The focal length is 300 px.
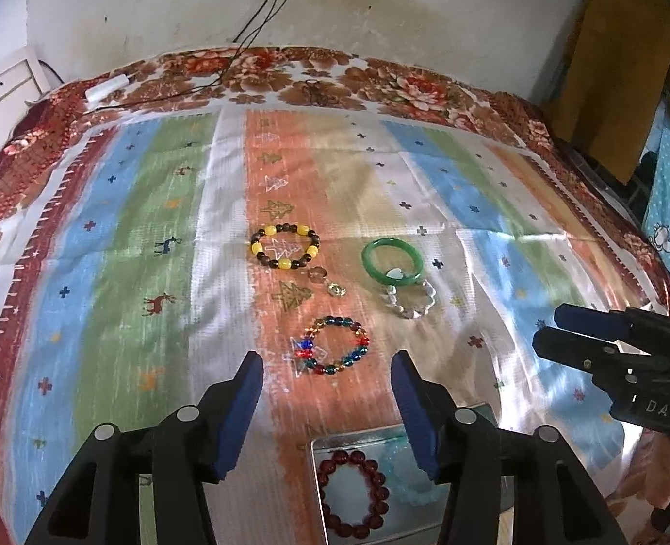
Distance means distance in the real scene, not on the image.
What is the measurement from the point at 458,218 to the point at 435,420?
1.395 feet

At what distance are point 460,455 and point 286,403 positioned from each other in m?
0.195

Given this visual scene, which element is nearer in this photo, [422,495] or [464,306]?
[422,495]

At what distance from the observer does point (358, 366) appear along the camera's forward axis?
0.876 ft

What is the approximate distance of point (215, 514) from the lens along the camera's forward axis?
153 mm

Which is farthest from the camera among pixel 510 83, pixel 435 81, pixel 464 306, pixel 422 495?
pixel 510 83

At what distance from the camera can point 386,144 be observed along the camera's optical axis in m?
0.569

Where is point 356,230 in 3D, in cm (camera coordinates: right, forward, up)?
(2.8, 38.2, 5.4)

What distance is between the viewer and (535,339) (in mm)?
137

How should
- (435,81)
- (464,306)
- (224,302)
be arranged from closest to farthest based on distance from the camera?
1. (224,302)
2. (464,306)
3. (435,81)

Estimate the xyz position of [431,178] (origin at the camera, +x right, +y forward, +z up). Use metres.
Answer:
(0.177, 0.512, 0.175)

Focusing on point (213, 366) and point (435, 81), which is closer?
point (213, 366)

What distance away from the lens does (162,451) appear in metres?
0.057

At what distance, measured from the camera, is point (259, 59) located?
728 mm

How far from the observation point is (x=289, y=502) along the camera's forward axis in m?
0.176

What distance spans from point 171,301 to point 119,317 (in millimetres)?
61

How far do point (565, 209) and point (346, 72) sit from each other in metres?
0.756

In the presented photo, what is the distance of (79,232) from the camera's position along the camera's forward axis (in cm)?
29.4

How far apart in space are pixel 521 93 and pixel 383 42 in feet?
2.315

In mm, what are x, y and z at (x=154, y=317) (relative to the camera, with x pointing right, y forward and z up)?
(-177, 251, -43)

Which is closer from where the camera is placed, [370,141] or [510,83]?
[370,141]

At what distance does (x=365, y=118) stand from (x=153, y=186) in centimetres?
49.8

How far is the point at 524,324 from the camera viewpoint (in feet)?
1.120
